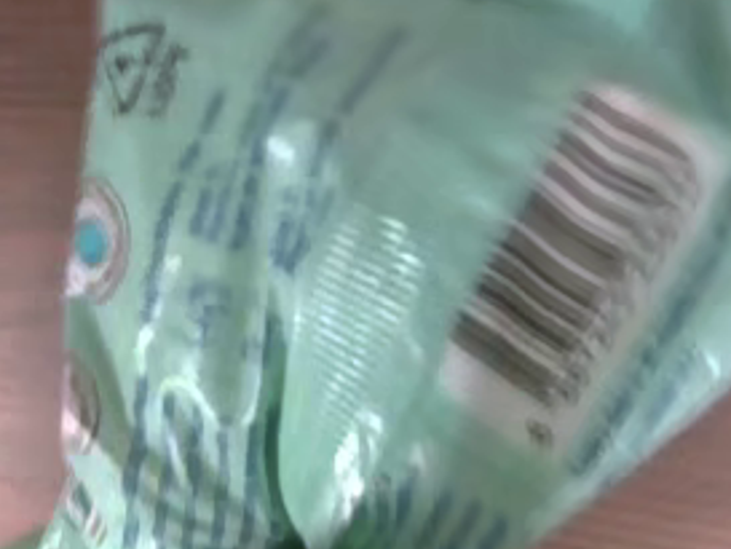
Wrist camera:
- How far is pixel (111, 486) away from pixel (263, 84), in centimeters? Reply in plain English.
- The 3D distance between pixel (111, 486) and pixel (263, 84) comes to 6.2 centimeters.
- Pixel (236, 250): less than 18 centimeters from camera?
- Yes.
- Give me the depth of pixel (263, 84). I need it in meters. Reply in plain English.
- The z-distance from the camera to pixel (263, 84) is 0.107 meters.
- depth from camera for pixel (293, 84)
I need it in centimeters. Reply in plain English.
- Pixel (293, 84) is at a depth of 10.6 centimeters.
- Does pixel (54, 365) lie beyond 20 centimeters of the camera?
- No.
